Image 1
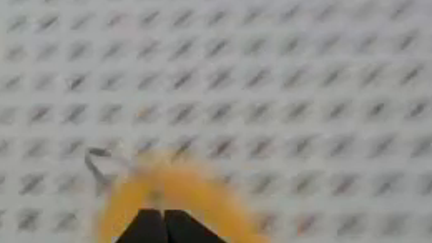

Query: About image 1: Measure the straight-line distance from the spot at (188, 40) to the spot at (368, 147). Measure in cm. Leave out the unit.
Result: 6.4
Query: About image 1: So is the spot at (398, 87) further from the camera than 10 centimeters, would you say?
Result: Yes.
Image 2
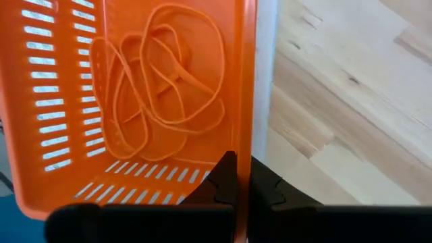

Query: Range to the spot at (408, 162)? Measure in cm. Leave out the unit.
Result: 24.6
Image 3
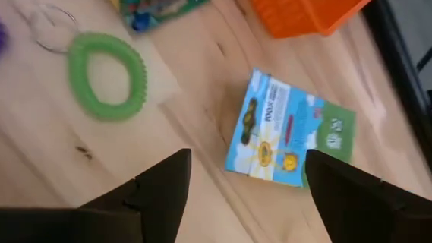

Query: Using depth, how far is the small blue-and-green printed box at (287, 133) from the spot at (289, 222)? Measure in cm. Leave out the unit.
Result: 8.4
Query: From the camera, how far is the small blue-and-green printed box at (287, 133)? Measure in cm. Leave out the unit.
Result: 18.7
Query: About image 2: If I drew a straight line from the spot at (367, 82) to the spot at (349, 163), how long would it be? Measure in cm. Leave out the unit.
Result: 9.6
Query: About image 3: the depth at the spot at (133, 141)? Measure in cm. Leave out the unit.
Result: 16.4
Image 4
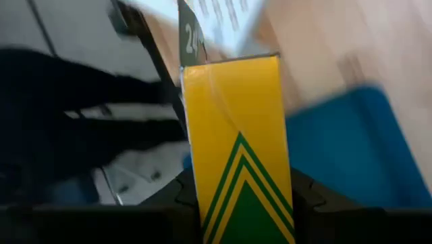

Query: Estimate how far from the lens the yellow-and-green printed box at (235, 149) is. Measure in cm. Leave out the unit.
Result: 6.2
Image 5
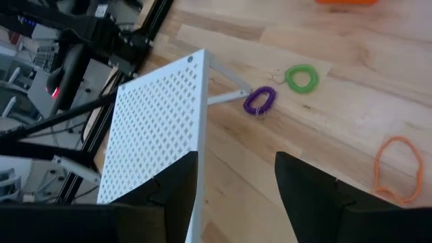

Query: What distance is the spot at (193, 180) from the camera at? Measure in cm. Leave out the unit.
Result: 9.2
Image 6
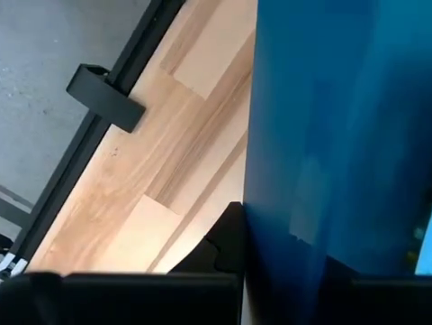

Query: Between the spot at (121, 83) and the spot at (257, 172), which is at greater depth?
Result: spot at (121, 83)
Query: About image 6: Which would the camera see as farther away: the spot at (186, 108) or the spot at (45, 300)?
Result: spot at (186, 108)
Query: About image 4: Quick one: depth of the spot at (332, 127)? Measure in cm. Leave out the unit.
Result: 28.0
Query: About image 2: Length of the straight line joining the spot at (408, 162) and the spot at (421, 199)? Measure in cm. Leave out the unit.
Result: 4.6
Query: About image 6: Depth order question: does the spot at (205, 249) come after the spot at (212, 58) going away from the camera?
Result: No.
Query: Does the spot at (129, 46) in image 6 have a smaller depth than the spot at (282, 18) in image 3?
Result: No.
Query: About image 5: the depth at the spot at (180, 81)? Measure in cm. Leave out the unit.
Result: 30.8
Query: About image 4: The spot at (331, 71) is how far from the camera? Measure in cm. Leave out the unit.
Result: 27.0
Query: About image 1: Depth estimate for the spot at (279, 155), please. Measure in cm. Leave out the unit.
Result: 16.4
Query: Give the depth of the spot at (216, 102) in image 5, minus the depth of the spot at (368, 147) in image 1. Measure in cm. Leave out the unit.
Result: 27.4
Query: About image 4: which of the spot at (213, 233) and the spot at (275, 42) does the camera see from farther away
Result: spot at (275, 42)
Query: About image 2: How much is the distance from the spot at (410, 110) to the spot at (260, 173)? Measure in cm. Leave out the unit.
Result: 25.5
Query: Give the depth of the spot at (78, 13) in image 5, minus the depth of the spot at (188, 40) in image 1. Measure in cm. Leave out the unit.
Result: 70.1
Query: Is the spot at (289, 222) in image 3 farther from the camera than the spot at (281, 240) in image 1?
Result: Yes.
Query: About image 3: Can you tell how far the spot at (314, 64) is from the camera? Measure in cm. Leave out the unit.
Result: 23.5
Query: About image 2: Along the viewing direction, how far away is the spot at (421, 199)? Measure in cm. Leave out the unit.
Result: 24.8
